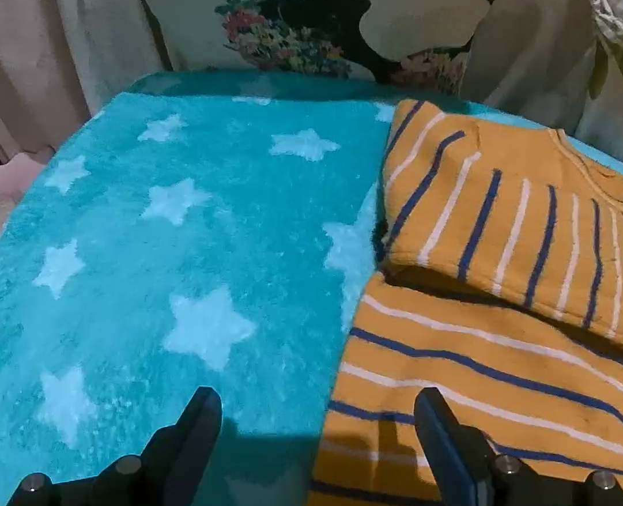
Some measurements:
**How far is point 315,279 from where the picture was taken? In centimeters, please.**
21.2 cm

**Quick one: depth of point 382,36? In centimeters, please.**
26.9 cm

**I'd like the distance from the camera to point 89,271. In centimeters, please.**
22.4 cm

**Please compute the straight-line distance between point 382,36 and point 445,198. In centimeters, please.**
17.8 cm

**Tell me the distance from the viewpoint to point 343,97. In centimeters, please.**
32.7 cm

